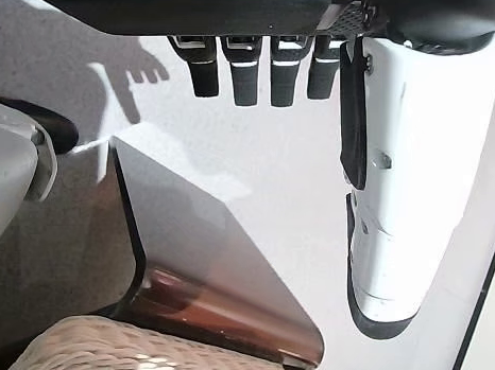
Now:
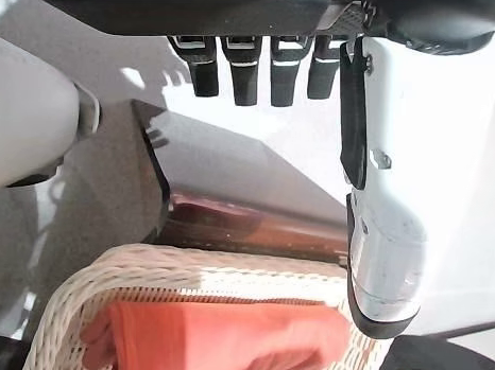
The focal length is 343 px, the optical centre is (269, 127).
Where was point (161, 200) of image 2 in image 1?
[135, 272]
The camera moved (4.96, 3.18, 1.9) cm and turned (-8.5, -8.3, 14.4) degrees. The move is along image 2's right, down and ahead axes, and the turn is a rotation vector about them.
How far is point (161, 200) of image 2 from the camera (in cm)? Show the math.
In image 1: (135, 272)
Lens distortion: small
Without the rotation = (135, 272) rotated by (8.5, 8.3, -14.4) degrees = (225, 231)
Parallax in x = 225 - 161 = 64 px
Pixels from centre = 225 - 269 = -44 px
Depth = (focal length * move right - pixels from centre * move ahead) / parallax = (343 * 4.96 - (-44) * 1.9) / 64 = (1701.28 - (-83.6)) / 64 = 1784.88 / 64 = 27.9 cm
